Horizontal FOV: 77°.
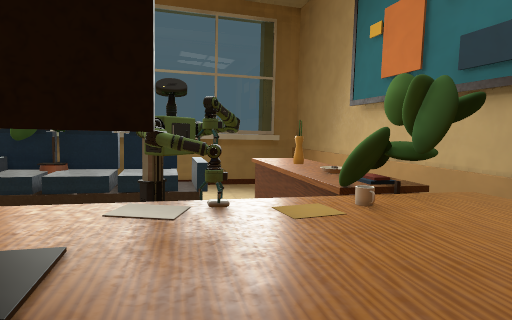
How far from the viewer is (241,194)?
6142mm

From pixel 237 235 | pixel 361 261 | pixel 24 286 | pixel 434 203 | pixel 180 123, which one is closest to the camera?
pixel 24 286

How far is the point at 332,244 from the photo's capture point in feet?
3.325

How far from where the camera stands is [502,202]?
1742mm

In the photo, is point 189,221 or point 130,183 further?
point 130,183

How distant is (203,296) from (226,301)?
5.3cm

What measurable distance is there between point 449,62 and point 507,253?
9.636 ft

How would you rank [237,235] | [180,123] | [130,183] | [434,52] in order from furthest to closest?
[130,183] > [434,52] > [180,123] > [237,235]

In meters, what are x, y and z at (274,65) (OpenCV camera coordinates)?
(0.415, -2.121, 7.238)

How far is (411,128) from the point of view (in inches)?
84.72

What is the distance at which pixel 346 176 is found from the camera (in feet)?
7.027

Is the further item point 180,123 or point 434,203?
point 180,123

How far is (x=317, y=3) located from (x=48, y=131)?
17.932ft

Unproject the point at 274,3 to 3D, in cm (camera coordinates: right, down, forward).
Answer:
(40.9, -345.8, 712.6)

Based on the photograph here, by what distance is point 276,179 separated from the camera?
3.636 meters

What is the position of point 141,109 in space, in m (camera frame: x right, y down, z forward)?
(-0.255, -0.112, 0.717)

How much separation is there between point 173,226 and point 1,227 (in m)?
0.574

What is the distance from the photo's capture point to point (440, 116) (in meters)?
1.896

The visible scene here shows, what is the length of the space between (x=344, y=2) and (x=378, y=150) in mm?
4386

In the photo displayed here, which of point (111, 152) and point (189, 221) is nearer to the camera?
point (189, 221)

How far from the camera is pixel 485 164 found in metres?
3.089

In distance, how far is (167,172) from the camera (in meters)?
5.098

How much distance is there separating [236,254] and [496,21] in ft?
10.709
